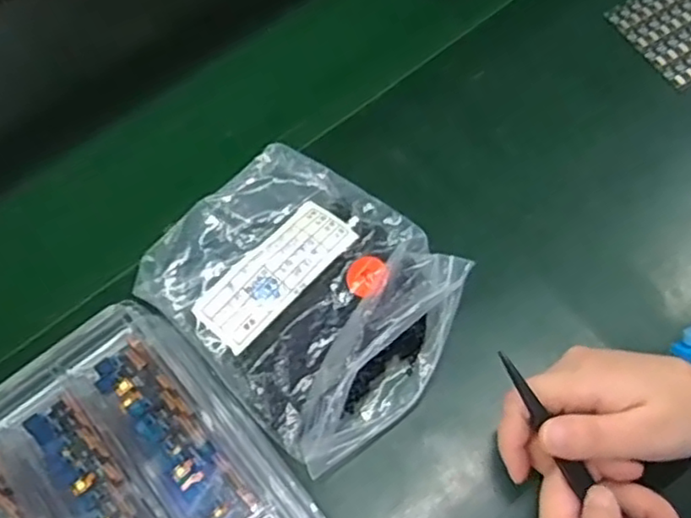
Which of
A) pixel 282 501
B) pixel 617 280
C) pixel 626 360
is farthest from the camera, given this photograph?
pixel 617 280

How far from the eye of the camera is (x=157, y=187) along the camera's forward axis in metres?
0.515

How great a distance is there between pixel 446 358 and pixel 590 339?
0.283 feet

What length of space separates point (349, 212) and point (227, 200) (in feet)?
0.237

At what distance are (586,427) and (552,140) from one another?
0.711 ft

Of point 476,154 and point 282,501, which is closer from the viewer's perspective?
point 282,501

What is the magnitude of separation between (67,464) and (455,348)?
8.26 inches

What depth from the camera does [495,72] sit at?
44.8cm

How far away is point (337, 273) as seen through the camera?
391 millimetres

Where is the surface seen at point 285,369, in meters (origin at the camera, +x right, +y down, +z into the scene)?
(-0.033, 0.062, 0.376)

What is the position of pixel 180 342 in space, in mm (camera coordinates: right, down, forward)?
(-89, 46, 378)

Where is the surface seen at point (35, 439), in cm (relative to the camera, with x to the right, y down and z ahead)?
(-15.3, 9.1, 35.1)

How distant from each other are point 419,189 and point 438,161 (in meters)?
0.025

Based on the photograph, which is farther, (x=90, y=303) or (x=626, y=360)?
(x=90, y=303)

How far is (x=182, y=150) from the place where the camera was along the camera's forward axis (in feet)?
1.700

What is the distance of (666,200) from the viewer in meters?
0.396

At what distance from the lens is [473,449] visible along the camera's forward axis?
1.150ft

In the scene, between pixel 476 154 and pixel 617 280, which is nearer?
pixel 617 280

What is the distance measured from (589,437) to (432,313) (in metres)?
0.124

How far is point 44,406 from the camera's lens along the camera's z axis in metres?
0.359

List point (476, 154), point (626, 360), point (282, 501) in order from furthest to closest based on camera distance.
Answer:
point (476, 154), point (282, 501), point (626, 360)

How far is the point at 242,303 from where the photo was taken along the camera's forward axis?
0.382 meters

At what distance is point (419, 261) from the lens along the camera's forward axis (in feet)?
1.225
